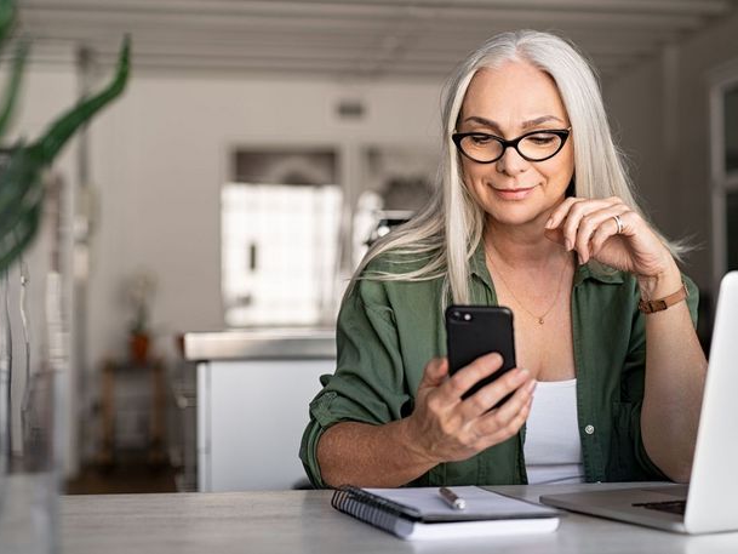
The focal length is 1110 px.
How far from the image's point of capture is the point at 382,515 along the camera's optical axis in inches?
46.5

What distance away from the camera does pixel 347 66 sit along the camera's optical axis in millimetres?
8859

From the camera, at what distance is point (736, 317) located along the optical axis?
3.48 feet

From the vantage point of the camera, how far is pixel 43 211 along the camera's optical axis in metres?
0.93

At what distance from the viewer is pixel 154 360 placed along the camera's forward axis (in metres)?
8.69

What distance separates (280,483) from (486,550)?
6.56 ft

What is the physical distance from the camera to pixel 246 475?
3.00m

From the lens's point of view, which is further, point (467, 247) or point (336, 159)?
point (336, 159)

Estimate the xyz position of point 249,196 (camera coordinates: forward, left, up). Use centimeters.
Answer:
(927, 100, 67)

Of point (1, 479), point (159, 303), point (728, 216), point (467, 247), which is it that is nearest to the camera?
point (1, 479)

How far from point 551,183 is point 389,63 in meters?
7.14

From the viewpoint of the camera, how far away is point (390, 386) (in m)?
1.74

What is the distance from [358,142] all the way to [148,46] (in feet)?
6.61

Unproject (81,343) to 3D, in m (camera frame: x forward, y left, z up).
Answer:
(8.47, 2.18, -0.51)

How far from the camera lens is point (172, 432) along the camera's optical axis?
892cm

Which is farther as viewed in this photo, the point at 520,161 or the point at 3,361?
the point at 520,161

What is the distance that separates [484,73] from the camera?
1.79 metres

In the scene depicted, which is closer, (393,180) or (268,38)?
(268,38)

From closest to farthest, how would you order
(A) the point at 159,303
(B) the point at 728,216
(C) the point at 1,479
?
1. (C) the point at 1,479
2. (B) the point at 728,216
3. (A) the point at 159,303

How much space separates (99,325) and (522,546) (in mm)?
8237

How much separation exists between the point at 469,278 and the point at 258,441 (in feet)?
4.33

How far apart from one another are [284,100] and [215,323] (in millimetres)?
1952

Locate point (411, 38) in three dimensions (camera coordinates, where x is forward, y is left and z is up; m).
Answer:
(7.88, -0.30, 1.70)
